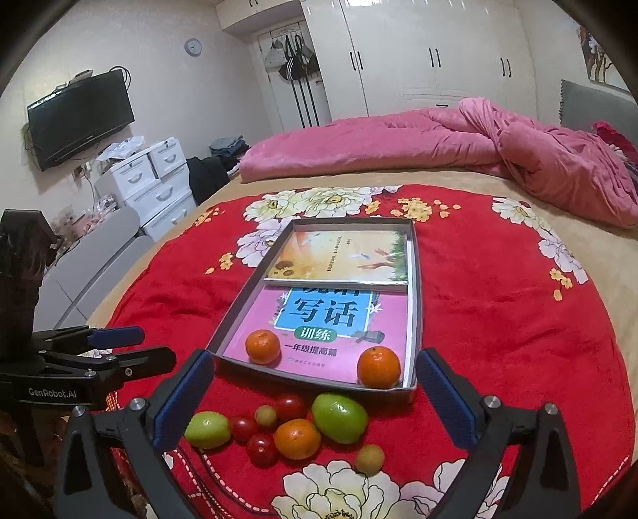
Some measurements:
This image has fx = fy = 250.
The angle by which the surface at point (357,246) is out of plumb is 88°.
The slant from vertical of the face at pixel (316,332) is 88°.
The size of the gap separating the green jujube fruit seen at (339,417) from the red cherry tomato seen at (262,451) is 43 millimetres.
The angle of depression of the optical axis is 38°.
